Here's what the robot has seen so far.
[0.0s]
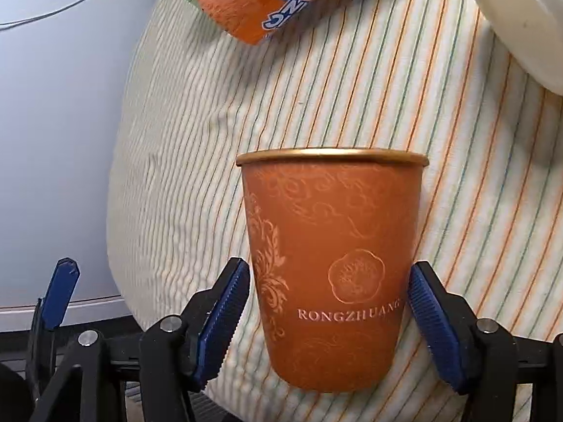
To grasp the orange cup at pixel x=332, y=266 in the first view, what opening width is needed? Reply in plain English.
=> Around 0.055 metres across.
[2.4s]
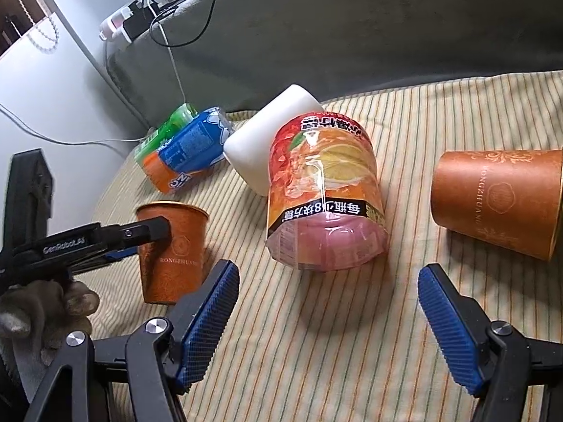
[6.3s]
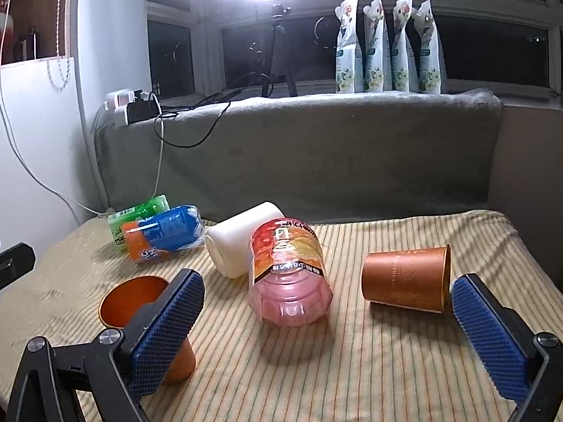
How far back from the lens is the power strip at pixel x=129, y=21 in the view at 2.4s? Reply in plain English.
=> Maybe 0.398 metres.
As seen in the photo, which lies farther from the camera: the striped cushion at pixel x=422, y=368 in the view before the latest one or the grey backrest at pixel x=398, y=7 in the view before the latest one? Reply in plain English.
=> The grey backrest, by depth.
